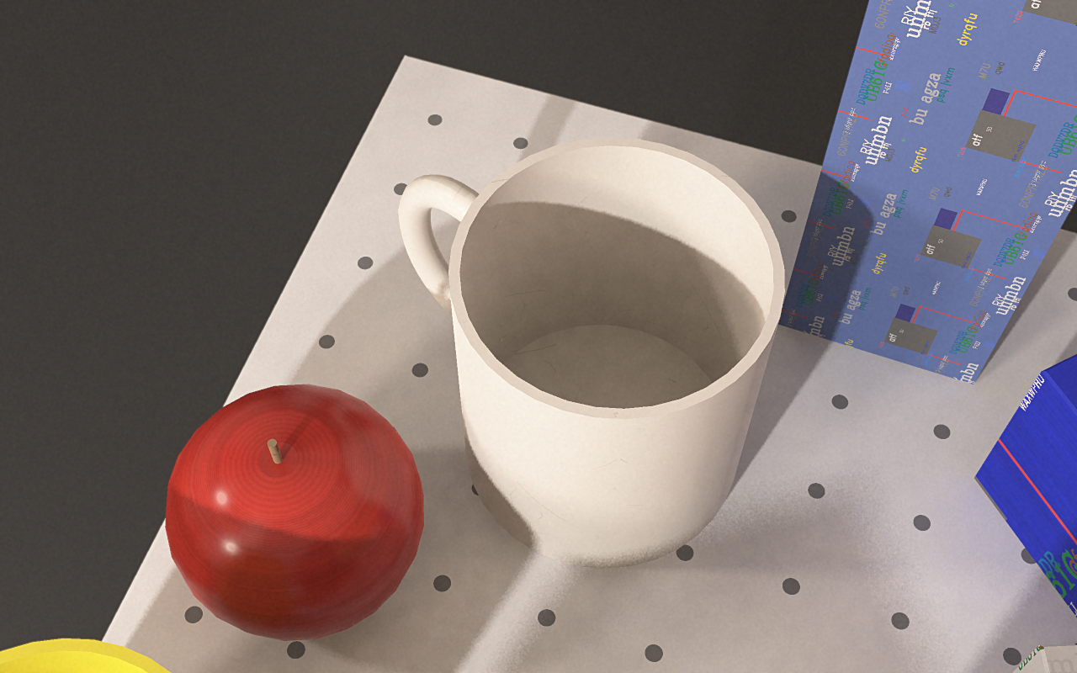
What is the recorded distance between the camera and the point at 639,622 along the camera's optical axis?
433 millimetres

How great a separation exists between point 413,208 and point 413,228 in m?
0.01

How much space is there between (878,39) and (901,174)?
0.05 m

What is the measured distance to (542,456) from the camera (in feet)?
1.26

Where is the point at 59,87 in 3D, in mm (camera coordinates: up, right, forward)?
(237, -456, 1337)

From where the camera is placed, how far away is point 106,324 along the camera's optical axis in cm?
120.3

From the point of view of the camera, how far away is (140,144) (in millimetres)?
1302

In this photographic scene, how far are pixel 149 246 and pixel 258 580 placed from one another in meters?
0.92

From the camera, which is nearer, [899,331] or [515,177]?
[515,177]

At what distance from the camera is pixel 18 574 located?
3.567 ft

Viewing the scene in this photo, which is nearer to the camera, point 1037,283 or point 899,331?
point 899,331

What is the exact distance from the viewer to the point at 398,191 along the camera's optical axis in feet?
1.70

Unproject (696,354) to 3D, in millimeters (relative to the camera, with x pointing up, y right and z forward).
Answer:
(-6, 53, 471)

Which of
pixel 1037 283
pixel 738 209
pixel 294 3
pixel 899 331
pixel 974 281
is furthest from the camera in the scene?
pixel 294 3

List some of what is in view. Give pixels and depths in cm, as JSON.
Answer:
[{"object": "mug", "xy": [607, 325], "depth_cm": 48.2}]

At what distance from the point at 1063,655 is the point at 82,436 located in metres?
0.94

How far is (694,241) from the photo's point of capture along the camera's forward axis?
423mm

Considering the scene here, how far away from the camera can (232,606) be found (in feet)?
1.27
